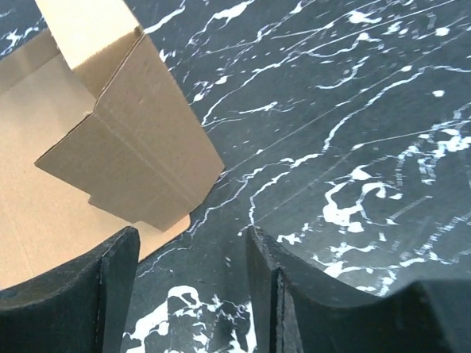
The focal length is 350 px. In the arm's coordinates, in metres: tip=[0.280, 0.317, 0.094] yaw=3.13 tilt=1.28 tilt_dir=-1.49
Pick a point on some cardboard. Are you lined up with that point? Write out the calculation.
Cardboard: at (82, 135)
Going straight down, the gripper lands at: (228, 266)
Gap right in the picture ~ -0.027 m
Gap up in the picture ~ 0.028 m
Picture right, in the arm's axes = (cos(yaw), sin(yaw)) = (cos(3.13), sin(3.13)) = (-1.000, 0.012)
Picture up, in the arm's axes = (-sin(yaw), cos(yaw)) = (-0.012, -1.000)
Move = gap right * picture right + gap up * picture up = -0.027 * (-1.000, 0.012) + 0.028 * (-0.012, -1.000) = (0.027, -0.028) m
Target = tip + move = (0.280, 0.317) + (0.027, -0.028) = (0.307, 0.289) m
Distance to move = sqrt(0.027**2 + (-0.028)**2) = 0.039 m
Lined up (within 0.02 m)? 0.039 >= 0.02, so no
